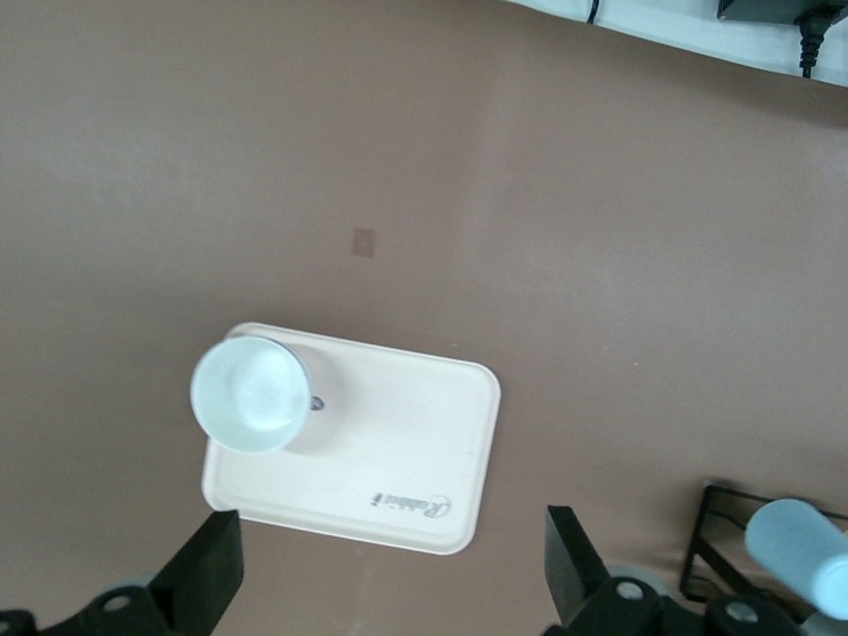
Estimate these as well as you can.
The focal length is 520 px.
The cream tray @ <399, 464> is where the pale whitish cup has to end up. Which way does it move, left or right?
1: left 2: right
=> 2
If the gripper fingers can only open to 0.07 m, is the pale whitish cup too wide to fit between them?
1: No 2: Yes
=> 2
